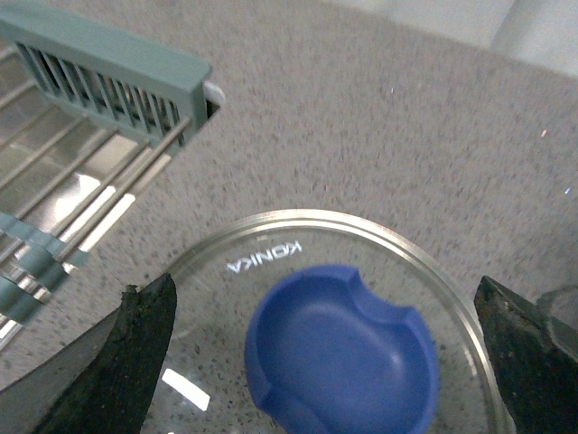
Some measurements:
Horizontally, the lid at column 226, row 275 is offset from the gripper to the left.
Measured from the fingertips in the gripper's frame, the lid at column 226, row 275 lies 0.040 m left, 0.043 m down and 0.060 m forward.
